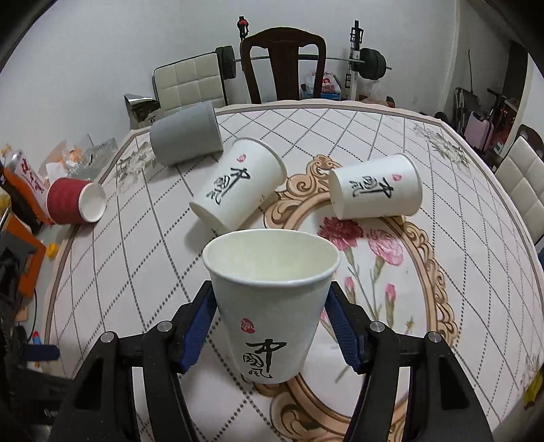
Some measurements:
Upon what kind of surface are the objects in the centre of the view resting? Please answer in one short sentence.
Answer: They are resting on a pale round table with a diamond lattice pattern and a floral design.
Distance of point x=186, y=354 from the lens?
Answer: Maybe 6.2 cm.
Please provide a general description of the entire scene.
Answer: A black gripper is positioned around an upright white cup on a patterned table, with several other cups lying on their sides nearby. Chairs surround the table, and a barbell stands against the pale wall in the background. Assorted items are gathered along the left side of the view.
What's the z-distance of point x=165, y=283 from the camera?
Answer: Approximately 19.3 cm.
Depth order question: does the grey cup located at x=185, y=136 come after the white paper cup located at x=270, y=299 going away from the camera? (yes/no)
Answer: Yes.
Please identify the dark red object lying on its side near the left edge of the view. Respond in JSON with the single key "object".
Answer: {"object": "cup"}
